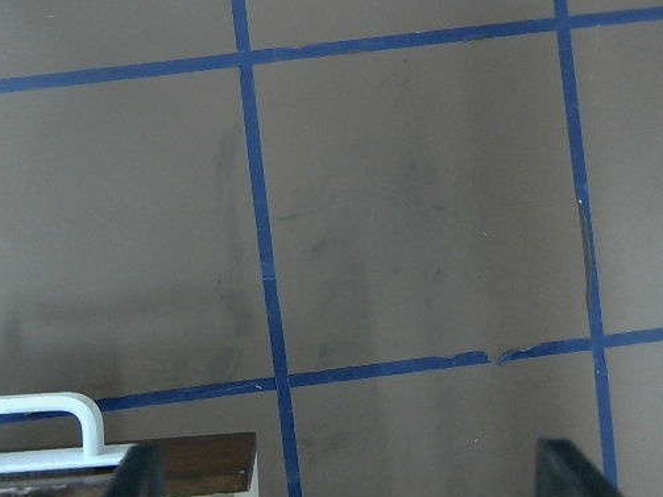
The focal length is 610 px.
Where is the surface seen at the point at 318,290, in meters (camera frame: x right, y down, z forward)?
(-0.010, 0.031, 0.456)

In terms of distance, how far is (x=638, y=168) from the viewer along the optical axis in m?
0.470

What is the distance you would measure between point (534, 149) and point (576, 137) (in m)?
0.034

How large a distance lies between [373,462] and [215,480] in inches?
8.49

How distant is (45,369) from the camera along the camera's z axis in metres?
0.444

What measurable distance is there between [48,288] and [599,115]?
16.96 inches

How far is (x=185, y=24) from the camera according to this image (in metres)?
0.437

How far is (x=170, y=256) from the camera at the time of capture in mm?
446

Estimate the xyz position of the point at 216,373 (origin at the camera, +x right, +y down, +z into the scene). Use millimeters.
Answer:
(-85, 93, 454)

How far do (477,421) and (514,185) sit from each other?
0.592 feet

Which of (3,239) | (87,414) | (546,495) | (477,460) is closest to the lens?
(546,495)

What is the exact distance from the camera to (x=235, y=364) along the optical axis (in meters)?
0.454

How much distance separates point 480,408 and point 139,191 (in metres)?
0.302

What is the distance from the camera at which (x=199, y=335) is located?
45.1cm

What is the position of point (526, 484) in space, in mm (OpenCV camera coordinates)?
(148, 179, 477)

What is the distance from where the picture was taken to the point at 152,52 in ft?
1.432

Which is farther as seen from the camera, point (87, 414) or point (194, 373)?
point (194, 373)

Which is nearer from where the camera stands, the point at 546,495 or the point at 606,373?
the point at 546,495

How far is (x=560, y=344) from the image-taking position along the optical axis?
0.473 m

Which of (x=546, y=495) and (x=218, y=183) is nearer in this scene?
(x=546, y=495)

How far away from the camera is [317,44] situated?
0.446 m

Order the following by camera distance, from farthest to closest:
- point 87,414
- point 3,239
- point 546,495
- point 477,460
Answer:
point 477,460 → point 3,239 → point 87,414 → point 546,495

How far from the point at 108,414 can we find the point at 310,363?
0.505 feet
